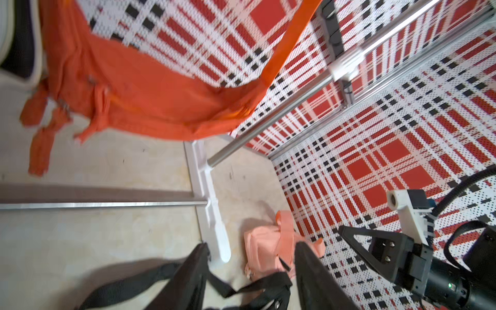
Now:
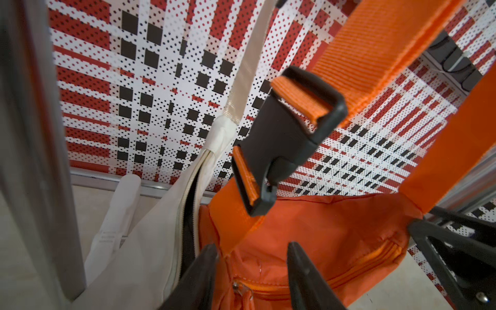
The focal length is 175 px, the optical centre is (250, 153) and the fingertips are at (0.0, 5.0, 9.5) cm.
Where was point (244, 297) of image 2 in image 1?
[97, 85]
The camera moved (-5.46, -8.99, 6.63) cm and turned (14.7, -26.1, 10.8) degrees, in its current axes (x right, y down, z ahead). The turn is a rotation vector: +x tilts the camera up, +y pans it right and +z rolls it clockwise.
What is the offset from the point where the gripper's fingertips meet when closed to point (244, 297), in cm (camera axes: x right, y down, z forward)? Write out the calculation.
Same point in image 1: (97, 85)
Lens distortion: small, but non-square pixels can throw off triangulation
Estimated depth ≈ 14.2 cm
Right of the camera ≈ -0.5 cm
Down from the camera ≈ 11.0 cm
Offset = (right, down, depth) - fingertips = (-0.5, 11.0, 14.2) - (0.0, 5.0, 9.5) = (-0.5, 6.0, 4.7) cm
Between the fingers? no
